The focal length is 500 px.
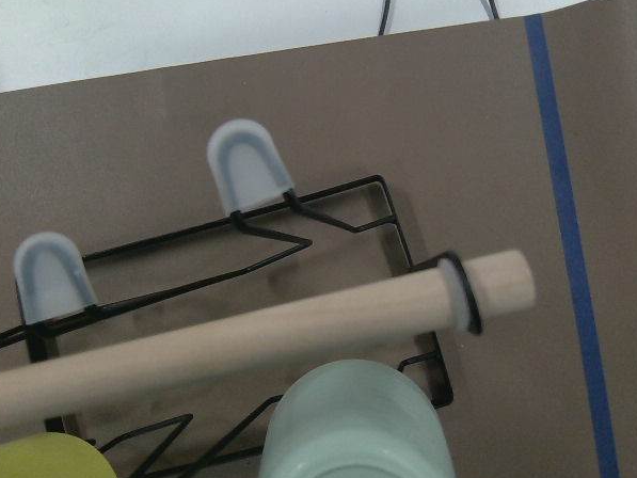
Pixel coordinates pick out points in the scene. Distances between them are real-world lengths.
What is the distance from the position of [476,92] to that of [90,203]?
9.79 inches

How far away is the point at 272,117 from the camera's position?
0.307 meters

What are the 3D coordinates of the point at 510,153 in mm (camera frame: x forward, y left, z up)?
(288, -113, 50)

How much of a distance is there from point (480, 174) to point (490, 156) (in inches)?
0.48

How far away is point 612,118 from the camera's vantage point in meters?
0.283

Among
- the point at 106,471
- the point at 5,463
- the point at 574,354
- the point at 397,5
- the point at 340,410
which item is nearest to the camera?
the point at 340,410

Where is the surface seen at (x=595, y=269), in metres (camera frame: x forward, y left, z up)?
(0.277, -0.156, -0.017)

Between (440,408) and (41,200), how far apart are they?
0.277m

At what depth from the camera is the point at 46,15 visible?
44.6 centimetres

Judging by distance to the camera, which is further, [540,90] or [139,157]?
[139,157]

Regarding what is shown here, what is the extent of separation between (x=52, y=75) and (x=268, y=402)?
0.350 metres

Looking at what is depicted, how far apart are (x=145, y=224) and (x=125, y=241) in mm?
17

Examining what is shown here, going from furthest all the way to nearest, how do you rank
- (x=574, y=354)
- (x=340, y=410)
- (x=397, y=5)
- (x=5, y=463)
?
(x=397, y=5) → (x=574, y=354) → (x=5, y=463) → (x=340, y=410)

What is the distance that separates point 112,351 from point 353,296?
0.059 metres

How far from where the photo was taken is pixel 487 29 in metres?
0.297

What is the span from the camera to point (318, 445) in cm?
13.7

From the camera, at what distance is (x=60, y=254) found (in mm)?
142

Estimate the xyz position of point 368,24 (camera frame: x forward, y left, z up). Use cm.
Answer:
(41.2, -4.2, 18.0)

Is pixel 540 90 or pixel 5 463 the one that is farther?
pixel 540 90

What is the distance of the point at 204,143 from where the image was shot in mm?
311

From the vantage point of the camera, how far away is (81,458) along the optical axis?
208mm

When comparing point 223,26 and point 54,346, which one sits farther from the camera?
point 223,26

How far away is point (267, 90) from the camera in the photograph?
0.309m
